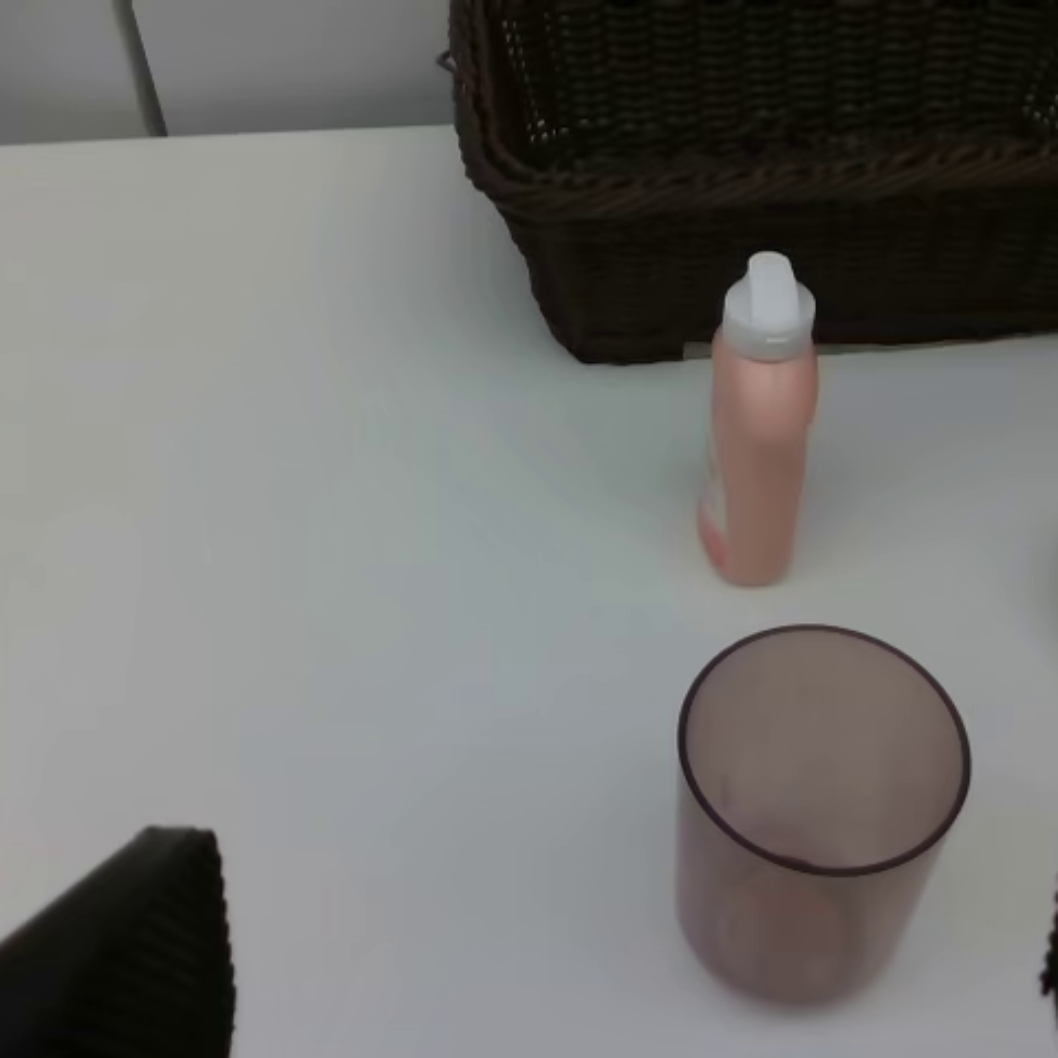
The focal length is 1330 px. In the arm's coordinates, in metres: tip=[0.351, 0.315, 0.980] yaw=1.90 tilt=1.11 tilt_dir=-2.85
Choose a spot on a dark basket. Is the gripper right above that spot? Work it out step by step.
Dark basket: at (966, 166)
Spot straight below the gripper: below the image
Error right in the image ≈ 0.138 m
Error up in the image ≈ 0.341 m
Image right, in the arm's axes = (cos(yaw), sin(yaw)) = (cos(1.90), sin(1.90)) = (-0.323, 0.946)
Image up, in the arm's axes = (-sin(yaw), cos(yaw)) = (-0.946, -0.323)
Move = error right × image right + error up × image up = 0.138 × (-0.323, 0.946) + 0.341 × (-0.946, -0.323) = (-0.367, 0.020) m
Goal = tip + move = (0.351, 0.315) + (-0.367, 0.020) = (-0.016, 0.335) m
Length of the move = √((-0.367)² + 0.020²) = 0.368 m
Lined up (within 0.02 m)? 0.368 ≥ 0.02, so no
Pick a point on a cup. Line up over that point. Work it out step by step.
Cup: at (823, 748)
Spot straight below the gripper: below the image
Error right in the image ≈ 0.074 m
Error up in the image ≈ 0.137 m
Image right, in the arm's axes = (cos(yaw), sin(yaw)) = (cos(1.90), sin(1.90)) = (-0.323, 0.946)
Image up, in the arm's axes = (-sin(yaw), cos(yaw)) = (-0.946, -0.323)
Move = error right × image right + error up × image up = 0.074 × (-0.323, 0.946) + 0.137 × (-0.946, -0.323) = (-0.154, 0.026) m
Goal = tip + move = (0.351, 0.315) + (-0.154, 0.026) = (0.197, 0.341) m
Length of the move = √((-0.154)² + 0.026²) = 0.156 m
Lined up already (within 0.02 m)? 0.156 ≥ 0.02, so no
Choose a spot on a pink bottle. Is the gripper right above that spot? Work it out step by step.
Pink bottle: at (763, 353)
Spot straight below the gripper: below the image
Error right in the image ≈ 0.061 m
Error up in the image ≈ 0.249 m
Image right, in the arm's axes = (cos(yaw), sin(yaw)) = (cos(1.90), sin(1.90)) = (-0.323, 0.946)
Image up, in the arm's axes = (-sin(yaw), cos(yaw)) = (-0.946, -0.323)
Move = error right × image right + error up × image up = 0.061 × (-0.323, 0.946) + 0.249 × (-0.946, -0.323) = (-0.255, -0.023) m
Goal = tip + move = (0.351, 0.315) + (-0.255, -0.023) = (0.096, 0.292) m
Length of the move = √((-0.255)² + (-0.023)²) = 0.256 m
Lined up (within 0.02 m)? 0.256 ≥ 0.02, so no
